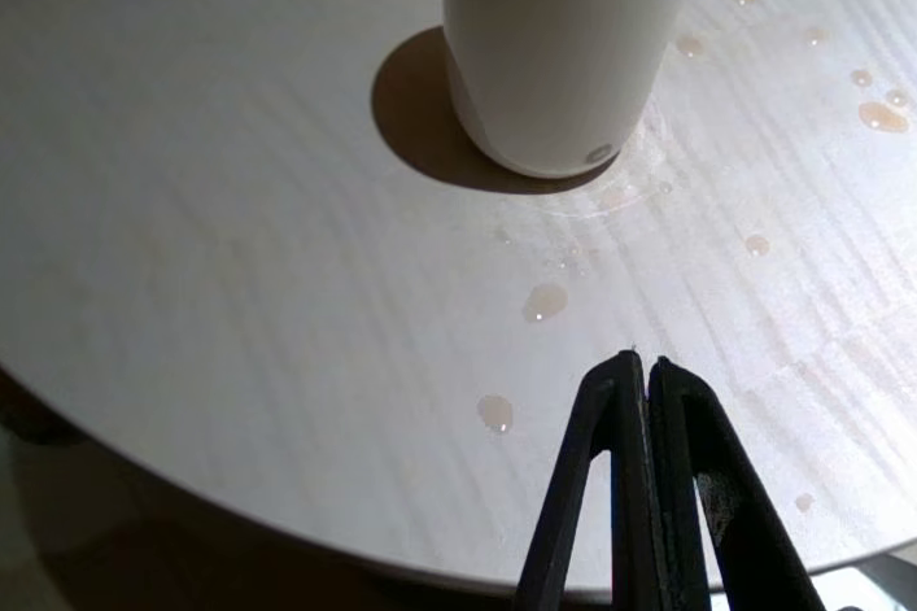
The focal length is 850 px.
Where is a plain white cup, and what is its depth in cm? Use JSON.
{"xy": [559, 13], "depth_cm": 24.4}
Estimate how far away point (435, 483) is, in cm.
26.5
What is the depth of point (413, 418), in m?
0.272
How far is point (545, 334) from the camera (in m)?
0.288
